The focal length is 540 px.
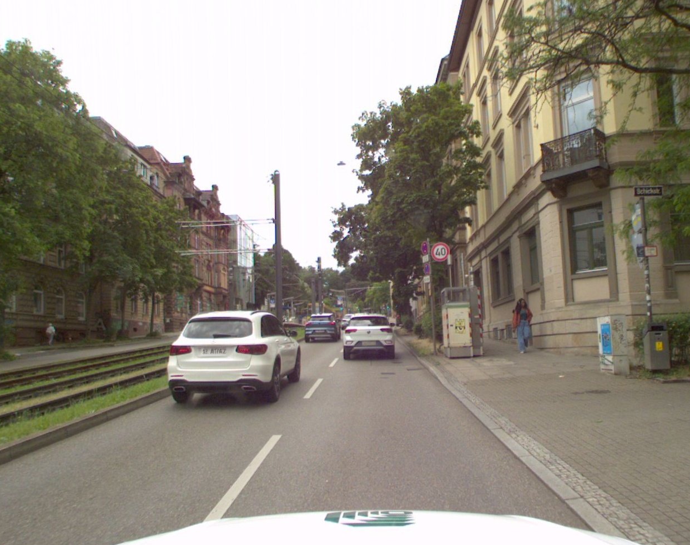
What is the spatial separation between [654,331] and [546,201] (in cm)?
683

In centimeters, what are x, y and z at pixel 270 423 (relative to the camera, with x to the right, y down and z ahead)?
(-105, 213, 757)

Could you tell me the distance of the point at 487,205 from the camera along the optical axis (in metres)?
24.1

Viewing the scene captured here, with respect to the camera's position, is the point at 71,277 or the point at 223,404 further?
the point at 71,277

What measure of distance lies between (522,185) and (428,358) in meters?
6.70

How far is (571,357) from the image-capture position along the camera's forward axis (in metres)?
14.4

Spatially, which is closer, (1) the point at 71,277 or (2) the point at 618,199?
(2) the point at 618,199

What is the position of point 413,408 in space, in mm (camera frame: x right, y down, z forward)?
(1150, 2214, 8739)

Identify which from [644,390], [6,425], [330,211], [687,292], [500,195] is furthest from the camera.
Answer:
[330,211]

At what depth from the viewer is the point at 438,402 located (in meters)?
9.18

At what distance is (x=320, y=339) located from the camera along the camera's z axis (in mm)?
28259

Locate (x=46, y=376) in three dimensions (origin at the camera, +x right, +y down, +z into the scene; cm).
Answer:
(-888, 310, 1625)

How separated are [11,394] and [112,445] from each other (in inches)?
270

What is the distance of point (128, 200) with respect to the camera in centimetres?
3738

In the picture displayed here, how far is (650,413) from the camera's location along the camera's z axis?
22.8ft

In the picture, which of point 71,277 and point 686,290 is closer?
point 686,290

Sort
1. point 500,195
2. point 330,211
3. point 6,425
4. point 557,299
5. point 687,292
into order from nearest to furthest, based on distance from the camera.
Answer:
1. point 6,425
2. point 687,292
3. point 557,299
4. point 500,195
5. point 330,211

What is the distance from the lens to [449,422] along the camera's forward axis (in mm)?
7361

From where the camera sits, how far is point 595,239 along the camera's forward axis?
15.2 meters

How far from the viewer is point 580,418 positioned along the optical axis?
6.88m

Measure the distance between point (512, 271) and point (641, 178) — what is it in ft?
27.7

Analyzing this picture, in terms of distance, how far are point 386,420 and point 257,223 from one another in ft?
74.9

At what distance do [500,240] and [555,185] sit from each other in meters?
6.88
